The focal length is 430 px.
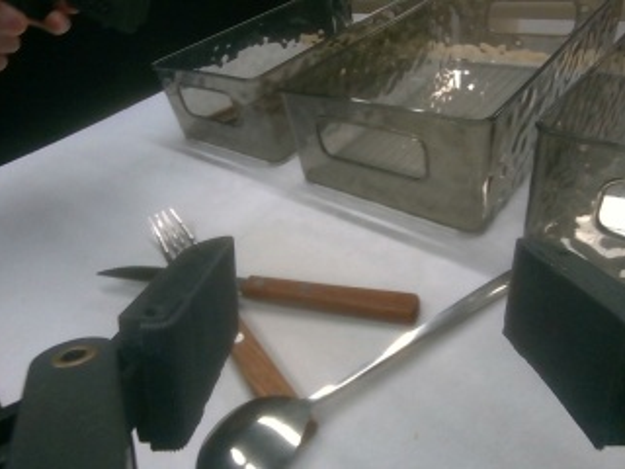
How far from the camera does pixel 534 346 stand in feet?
0.290

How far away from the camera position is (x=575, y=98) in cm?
21.0

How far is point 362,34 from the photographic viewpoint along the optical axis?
0.385 m

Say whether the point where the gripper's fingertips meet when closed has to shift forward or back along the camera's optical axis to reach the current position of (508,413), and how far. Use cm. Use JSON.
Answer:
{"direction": "forward", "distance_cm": 6.0}

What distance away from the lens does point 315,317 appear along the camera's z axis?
0.764 ft

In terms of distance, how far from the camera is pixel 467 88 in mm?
402

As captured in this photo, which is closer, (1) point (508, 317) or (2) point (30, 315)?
(1) point (508, 317)

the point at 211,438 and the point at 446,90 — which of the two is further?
the point at 446,90

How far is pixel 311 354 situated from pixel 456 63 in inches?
14.85

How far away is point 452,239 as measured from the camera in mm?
255

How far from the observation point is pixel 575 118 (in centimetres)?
22.1

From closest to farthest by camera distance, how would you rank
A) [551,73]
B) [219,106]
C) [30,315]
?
[551,73] < [30,315] < [219,106]

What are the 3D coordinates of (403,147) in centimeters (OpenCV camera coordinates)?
(7.5, -7.1, 34.6)

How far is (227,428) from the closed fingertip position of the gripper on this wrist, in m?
0.113

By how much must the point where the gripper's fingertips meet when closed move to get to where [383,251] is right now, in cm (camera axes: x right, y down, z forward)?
(3.0, 0.4, 14.8)

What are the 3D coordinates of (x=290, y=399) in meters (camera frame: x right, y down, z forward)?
(-0.010, 0.072, 0.187)

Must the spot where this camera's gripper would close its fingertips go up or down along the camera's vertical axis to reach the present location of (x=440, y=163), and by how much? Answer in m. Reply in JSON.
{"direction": "up", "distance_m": 0.046}

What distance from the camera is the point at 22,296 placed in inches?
11.92

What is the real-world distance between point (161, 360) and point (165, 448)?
0.054 feet

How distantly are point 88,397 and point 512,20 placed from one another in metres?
0.474

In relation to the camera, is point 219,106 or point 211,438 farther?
point 219,106

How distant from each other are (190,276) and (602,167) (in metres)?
0.176

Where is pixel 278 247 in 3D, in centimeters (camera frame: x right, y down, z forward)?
(-2.2, 0.8, 28.5)

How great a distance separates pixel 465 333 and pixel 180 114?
0.343m

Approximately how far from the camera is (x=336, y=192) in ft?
1.046

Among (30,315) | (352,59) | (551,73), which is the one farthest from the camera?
(352,59)

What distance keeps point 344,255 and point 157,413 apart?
0.666 feet
